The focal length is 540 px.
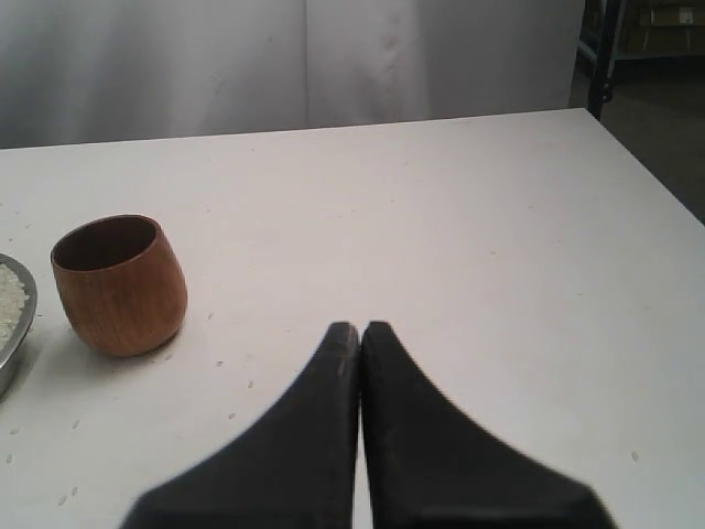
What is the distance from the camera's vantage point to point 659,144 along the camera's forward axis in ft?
6.961

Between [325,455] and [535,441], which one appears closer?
[325,455]

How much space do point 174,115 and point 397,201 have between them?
1.678 ft

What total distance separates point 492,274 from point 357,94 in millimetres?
468

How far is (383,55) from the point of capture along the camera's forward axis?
2.537 feet

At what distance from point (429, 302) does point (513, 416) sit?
0.108 m

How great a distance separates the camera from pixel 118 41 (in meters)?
0.819

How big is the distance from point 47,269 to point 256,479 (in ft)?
1.515

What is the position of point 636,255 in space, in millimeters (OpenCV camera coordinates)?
(227, 11, 436)

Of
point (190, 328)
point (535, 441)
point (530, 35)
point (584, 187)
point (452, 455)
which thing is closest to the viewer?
point (452, 455)

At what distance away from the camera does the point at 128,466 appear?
301 mm

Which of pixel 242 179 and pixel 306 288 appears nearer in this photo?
pixel 306 288

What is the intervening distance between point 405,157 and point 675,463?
393 millimetres

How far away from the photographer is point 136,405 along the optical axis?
0.336 metres

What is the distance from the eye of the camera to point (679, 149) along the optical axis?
207.7cm

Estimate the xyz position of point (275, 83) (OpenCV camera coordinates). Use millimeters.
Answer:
(-118, -246, 847)

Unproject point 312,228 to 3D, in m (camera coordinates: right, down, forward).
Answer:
(-0.035, -0.011, 0.490)

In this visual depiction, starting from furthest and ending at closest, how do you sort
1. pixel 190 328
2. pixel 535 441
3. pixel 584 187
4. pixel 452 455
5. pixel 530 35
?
pixel 530 35, pixel 584 187, pixel 190 328, pixel 535 441, pixel 452 455

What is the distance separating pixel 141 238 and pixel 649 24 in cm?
292.7

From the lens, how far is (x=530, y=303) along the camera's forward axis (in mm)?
395

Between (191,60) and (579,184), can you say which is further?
(191,60)

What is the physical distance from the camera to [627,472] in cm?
28.5

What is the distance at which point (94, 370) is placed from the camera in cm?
36.1
